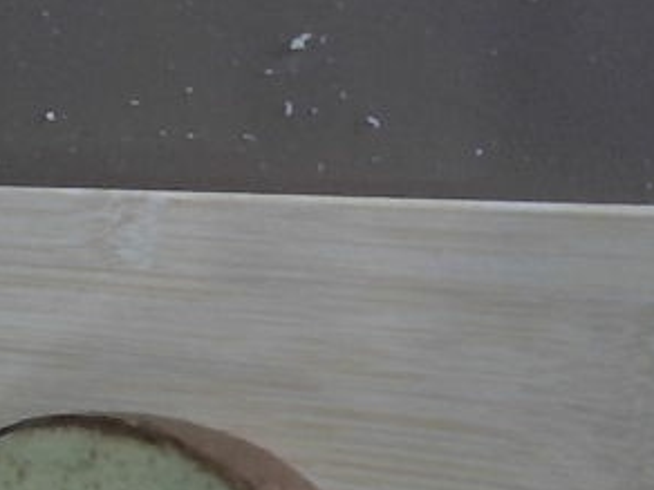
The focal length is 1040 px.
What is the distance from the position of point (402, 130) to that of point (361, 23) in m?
0.024

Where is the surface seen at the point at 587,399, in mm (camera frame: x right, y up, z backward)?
(46, -28, -186)

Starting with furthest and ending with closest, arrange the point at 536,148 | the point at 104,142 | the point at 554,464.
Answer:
the point at 104,142 → the point at 536,148 → the point at 554,464

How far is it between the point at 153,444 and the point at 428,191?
0.080 metres

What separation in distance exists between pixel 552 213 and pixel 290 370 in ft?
0.189

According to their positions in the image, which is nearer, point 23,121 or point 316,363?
point 316,363

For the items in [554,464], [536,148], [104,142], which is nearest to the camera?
[554,464]

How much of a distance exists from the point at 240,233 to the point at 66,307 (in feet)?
0.141

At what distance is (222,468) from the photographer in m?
0.163

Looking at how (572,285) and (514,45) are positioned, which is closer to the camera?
(572,285)

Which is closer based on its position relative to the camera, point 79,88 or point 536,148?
point 536,148

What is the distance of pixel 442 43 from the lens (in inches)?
8.47

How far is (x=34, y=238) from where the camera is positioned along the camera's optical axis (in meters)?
0.223

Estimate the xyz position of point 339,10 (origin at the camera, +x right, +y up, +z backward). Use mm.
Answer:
(2, 49, -222)

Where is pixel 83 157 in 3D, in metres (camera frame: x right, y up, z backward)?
(-0.056, 0.020, -0.238)

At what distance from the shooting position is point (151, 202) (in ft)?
0.706

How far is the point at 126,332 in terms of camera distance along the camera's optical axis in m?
0.214

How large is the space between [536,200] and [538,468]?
53 millimetres

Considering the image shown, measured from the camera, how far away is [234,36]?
9.01 inches

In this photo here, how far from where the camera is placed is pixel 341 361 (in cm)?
20.0

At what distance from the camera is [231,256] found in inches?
8.22

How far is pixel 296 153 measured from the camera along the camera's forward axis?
223 millimetres

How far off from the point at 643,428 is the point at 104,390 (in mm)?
107
